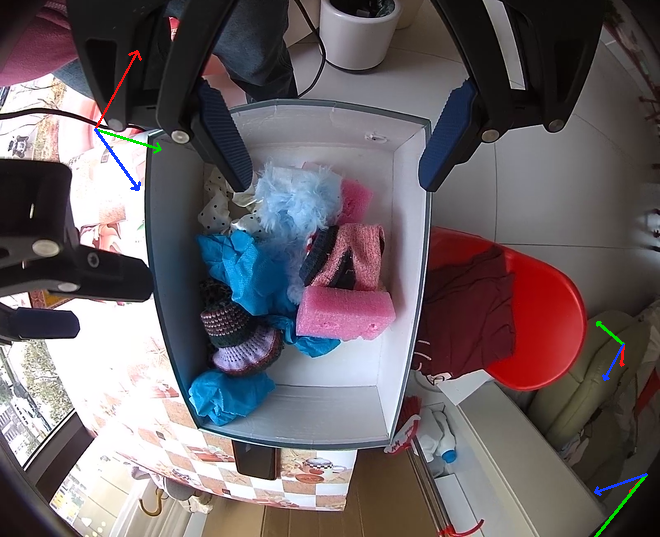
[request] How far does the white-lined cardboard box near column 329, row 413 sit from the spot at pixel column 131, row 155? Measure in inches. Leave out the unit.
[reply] 15.2
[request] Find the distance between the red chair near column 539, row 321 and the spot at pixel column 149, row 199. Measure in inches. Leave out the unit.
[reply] 27.2
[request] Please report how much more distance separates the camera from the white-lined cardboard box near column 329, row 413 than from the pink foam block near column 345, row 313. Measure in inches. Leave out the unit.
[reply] 2.6
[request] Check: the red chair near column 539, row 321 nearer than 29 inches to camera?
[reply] Yes
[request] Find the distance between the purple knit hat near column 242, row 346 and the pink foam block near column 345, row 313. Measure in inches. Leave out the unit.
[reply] 3.7
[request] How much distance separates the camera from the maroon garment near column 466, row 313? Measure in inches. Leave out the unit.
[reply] 20.8
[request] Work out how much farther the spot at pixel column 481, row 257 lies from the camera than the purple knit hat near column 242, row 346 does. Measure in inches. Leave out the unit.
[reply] 12.9
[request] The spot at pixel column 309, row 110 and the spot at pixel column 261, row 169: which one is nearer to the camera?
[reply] spot at pixel column 309, row 110
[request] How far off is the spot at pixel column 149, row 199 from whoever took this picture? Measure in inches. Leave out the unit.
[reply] 5.8
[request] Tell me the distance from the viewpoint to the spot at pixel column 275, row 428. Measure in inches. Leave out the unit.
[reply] 8.4
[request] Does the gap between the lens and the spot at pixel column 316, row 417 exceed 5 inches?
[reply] Yes
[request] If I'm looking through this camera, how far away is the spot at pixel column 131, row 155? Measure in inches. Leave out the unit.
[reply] 8.6
